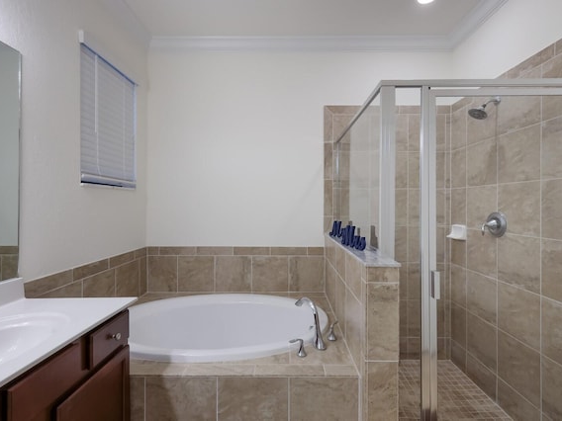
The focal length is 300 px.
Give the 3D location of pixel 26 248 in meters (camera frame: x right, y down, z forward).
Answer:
(-1.11, 0.17, 1.34)

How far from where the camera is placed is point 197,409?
1318 millimetres

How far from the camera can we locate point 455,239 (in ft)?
4.43

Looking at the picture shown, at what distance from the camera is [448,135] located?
1.33 meters

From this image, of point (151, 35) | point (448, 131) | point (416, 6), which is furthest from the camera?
point (151, 35)

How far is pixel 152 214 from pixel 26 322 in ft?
4.76

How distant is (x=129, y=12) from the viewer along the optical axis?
2075 mm

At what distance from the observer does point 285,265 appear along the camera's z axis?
2449 millimetres

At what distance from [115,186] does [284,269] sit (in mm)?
1364

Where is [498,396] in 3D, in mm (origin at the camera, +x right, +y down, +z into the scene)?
(1001, 859, 1362)

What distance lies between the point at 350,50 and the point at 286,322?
217 centimetres

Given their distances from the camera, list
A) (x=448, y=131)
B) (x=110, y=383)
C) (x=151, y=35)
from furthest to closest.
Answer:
(x=151, y=35) > (x=448, y=131) > (x=110, y=383)

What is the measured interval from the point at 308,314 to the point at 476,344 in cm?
100

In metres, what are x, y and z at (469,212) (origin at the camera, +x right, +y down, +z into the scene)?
(0.86, 0.01, 1.36)

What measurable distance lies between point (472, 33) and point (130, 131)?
2585mm

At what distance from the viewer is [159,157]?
8.05 feet

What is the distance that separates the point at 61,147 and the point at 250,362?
142 centimetres

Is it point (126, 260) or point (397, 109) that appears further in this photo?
point (126, 260)

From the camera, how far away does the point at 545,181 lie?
1.33 m

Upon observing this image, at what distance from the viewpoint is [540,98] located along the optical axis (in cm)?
132

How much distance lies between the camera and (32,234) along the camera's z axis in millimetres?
1367

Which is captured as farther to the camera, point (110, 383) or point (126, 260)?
point (126, 260)
